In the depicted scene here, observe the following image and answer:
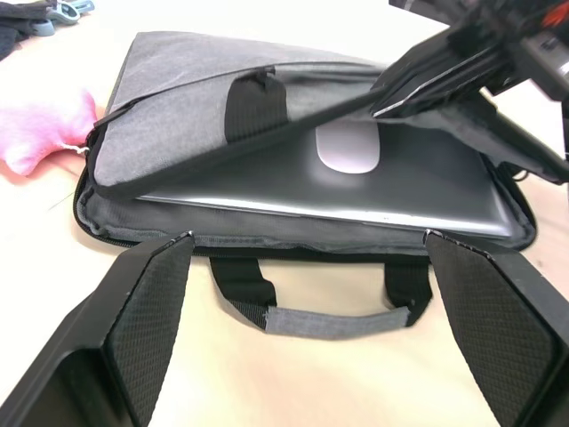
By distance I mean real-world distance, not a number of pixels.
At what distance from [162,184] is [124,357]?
164 millimetres

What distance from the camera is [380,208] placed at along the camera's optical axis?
23.8 cm

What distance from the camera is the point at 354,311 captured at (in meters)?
0.231

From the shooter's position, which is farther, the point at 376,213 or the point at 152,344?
the point at 376,213

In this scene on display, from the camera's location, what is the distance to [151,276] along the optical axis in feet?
0.237

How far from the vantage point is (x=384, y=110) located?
0.686ft

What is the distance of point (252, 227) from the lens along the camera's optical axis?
231 mm

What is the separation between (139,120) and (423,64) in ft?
0.599

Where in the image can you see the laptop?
(356, 209)

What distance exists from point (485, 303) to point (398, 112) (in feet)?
0.520

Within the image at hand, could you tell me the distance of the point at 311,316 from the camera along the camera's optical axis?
21.6 cm

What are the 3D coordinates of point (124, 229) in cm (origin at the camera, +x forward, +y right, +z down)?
(22.9, -10.4, 1.1)

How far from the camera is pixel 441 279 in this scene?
3.71 inches

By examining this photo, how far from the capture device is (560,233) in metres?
0.308

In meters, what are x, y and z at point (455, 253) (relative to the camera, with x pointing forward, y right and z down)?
(0.087, 0.043, 0.010)

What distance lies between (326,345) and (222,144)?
0.454 ft

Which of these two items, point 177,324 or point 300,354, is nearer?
point 177,324
